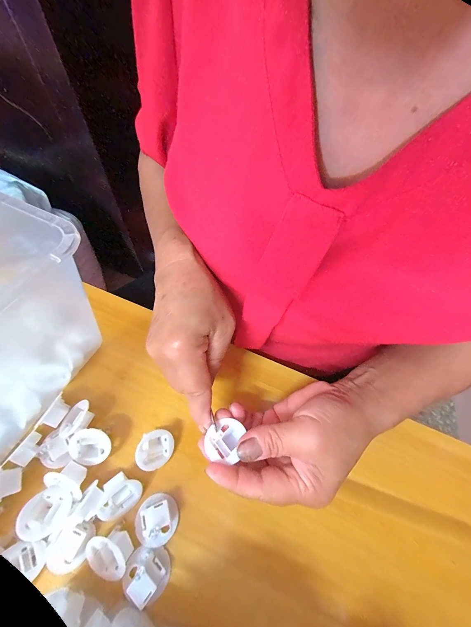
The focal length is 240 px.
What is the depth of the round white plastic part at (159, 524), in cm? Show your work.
Edges: (156, 493), (156, 548)
True size ≈ 4.3 cm
Size in pixels = 548 - 493 = 55 px
Depth = focal length * true size / size in pixels = 240 * 4.3 / 55 = 18.8 cm
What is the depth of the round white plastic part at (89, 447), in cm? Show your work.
Edges: (67, 447), (111, 447)
True size ≈ 3.8 cm
Size in pixels = 111 - 67 = 44 px
Depth = focal length * true size / size in pixels = 240 * 3.8 / 44 = 20.7 cm
